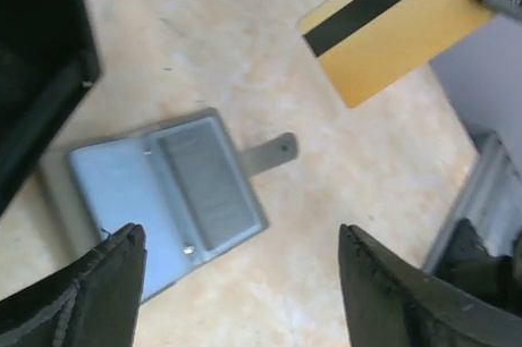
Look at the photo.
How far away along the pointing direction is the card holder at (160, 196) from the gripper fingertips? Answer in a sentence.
In the pointing direction, the distance still to close between the jaws and the card holder at (160, 196) is 11.3 centimeters.
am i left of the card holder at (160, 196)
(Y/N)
N
